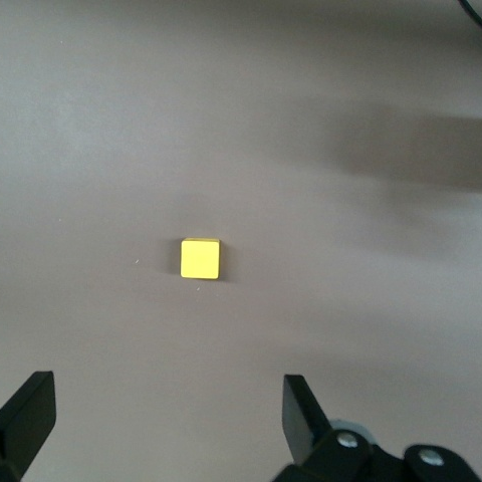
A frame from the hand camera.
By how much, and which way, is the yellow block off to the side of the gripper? Right 1.8 cm.
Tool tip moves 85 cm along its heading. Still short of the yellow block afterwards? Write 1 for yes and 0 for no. 0
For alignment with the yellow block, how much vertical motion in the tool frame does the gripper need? Up 0.6 cm.
